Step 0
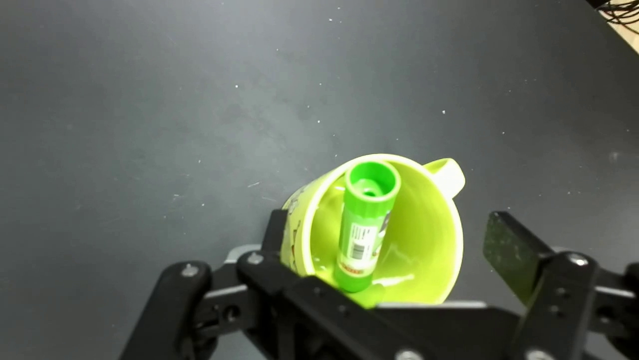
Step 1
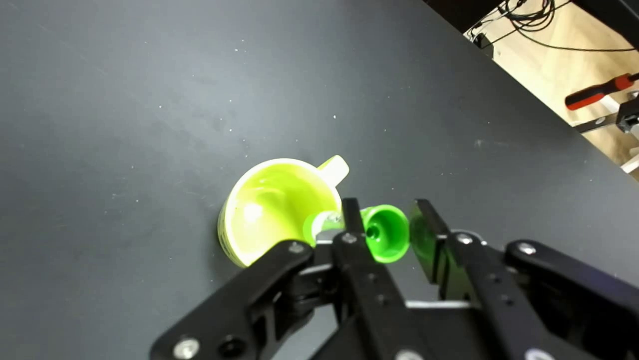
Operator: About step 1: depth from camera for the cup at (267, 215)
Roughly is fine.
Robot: approx. 33 centimeters
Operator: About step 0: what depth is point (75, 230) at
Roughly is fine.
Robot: approx. 23 centimeters
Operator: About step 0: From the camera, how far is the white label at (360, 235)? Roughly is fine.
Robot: approx. 19 centimeters
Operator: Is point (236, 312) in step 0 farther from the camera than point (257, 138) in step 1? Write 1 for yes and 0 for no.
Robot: 0
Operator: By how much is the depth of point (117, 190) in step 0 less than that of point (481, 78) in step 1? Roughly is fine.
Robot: 24 centimeters
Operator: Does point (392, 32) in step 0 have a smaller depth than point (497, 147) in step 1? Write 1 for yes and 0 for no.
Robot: 1
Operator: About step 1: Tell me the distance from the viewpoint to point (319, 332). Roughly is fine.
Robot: approx. 35 centimeters
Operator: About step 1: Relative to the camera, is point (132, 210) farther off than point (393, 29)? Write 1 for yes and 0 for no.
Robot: 0
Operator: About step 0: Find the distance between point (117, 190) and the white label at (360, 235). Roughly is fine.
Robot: approx. 16 centimeters
